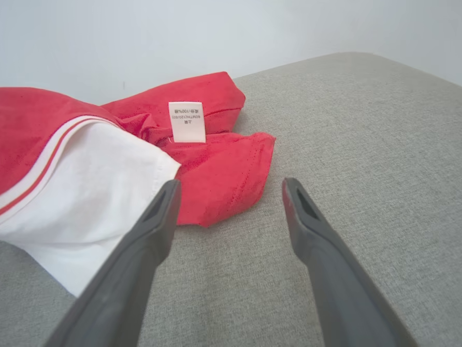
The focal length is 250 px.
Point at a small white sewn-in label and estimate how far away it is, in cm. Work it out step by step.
Pixel: (186, 111)
Opposite edges: (185, 101), (189, 142)
Size in the image = sqrt((189 - 185)**2 + (142 - 101)**2) = 41 px
True size ~ 3.5 cm
Depth = focal length * true size / size in the image = 250 * 3.5 / 41 = 21.3 cm
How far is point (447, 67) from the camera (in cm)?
70.2
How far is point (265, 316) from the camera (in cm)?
14.4
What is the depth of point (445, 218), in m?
0.166
